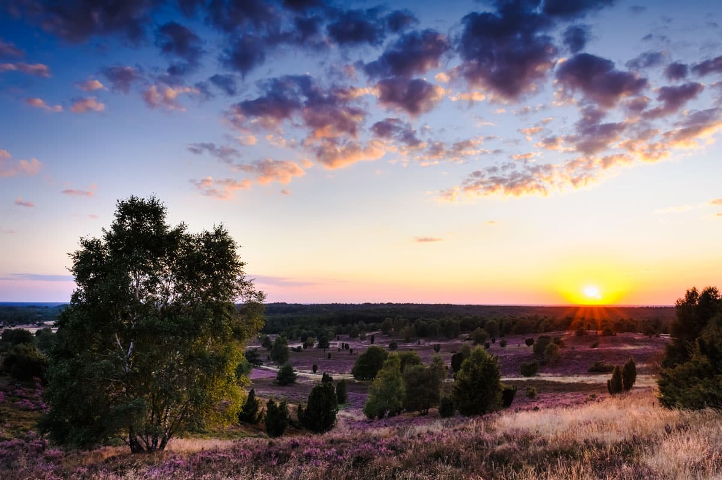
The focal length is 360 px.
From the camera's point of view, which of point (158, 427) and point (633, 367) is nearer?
point (158, 427)

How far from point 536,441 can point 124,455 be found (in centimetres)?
1634

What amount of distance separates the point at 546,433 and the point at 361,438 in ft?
23.8

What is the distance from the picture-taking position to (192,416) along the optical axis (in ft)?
55.7

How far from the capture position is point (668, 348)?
30.0 m

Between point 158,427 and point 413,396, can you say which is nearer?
point 158,427

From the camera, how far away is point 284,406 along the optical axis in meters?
34.2

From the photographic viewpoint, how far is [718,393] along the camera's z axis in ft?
42.6

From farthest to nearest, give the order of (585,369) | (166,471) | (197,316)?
(585,369) > (197,316) > (166,471)

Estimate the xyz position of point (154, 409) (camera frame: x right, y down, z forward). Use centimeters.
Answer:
(-936, 772, 1644)

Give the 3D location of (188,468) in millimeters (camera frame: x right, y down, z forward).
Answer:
(-5265, 6950, 11016)

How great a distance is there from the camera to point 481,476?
7.56 metres

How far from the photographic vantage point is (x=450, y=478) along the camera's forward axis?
7.51 metres

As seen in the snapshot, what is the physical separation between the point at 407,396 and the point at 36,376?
133 ft

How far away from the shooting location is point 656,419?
11836mm

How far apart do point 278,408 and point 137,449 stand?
18.8 meters

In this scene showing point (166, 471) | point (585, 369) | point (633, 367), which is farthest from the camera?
point (585, 369)

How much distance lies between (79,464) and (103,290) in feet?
21.8

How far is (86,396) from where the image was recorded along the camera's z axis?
583 inches

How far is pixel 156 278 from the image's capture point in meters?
17.5

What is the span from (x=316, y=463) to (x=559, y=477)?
6224mm

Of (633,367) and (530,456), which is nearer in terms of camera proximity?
(530,456)

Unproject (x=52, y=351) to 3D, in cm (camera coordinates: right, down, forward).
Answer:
(-1391, 504, 1633)
